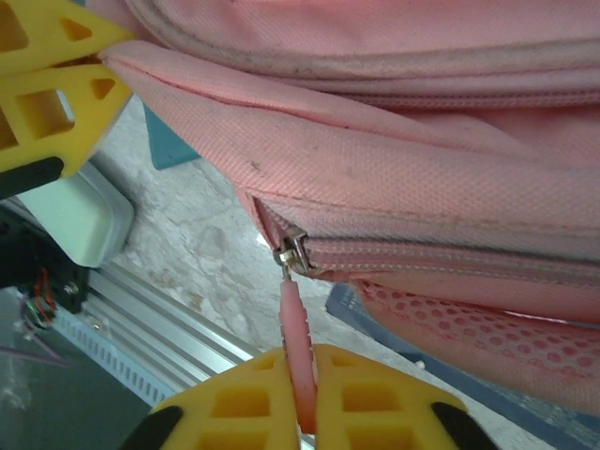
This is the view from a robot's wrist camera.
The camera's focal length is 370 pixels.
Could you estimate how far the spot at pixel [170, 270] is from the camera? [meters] approx. 0.346 m
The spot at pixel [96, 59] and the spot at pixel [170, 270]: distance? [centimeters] approx. 27.6 cm
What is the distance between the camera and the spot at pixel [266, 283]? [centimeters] approx. 29.6 cm
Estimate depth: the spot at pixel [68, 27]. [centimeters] approx. 8.8 cm
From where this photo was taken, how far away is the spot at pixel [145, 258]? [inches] approx. 14.2 in
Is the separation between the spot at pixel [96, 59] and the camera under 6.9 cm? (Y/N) N
